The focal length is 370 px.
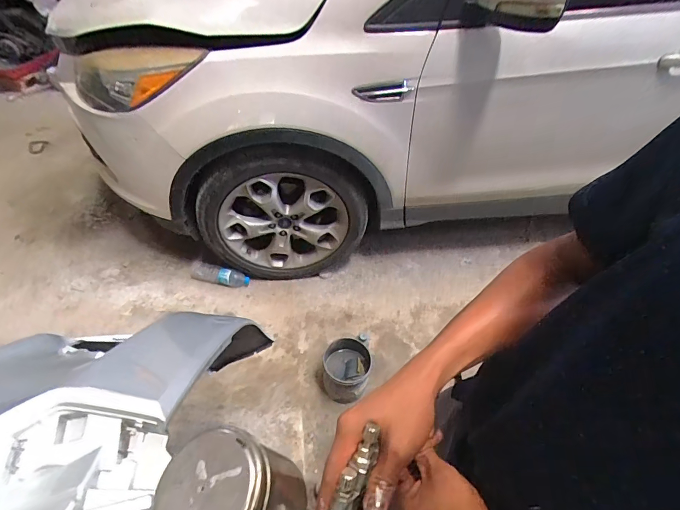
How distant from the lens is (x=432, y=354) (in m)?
0.358

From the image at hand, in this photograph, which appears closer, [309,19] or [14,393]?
[14,393]

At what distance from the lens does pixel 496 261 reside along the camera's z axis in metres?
1.932

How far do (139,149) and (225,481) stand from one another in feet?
4.215

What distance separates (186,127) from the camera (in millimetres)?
1415

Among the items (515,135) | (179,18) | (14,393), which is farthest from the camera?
(515,135)

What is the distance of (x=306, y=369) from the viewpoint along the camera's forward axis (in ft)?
4.876

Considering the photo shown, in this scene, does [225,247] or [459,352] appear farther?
[225,247]

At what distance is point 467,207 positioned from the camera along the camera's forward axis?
1639 mm

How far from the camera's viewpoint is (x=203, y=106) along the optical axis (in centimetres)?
132.3

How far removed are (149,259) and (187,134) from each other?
69.4 cm

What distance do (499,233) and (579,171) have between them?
53.4 centimetres

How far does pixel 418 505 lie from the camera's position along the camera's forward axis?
0.349m

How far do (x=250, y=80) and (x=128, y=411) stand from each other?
1.067 m

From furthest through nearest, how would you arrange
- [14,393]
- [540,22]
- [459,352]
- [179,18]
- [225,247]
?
[225,247] > [179,18] > [540,22] > [14,393] > [459,352]

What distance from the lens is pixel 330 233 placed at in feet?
5.318

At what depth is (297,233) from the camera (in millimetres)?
1586

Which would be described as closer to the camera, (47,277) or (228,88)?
(228,88)

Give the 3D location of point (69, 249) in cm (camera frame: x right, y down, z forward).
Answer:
(-128.3, -2.7, 176.8)

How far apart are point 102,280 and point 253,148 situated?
106.0 cm

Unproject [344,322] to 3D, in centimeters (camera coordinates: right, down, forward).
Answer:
(2.0, 29.5, 163.6)

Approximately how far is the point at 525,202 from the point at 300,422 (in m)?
1.313

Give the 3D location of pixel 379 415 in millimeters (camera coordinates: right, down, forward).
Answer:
(34, 138, 320)
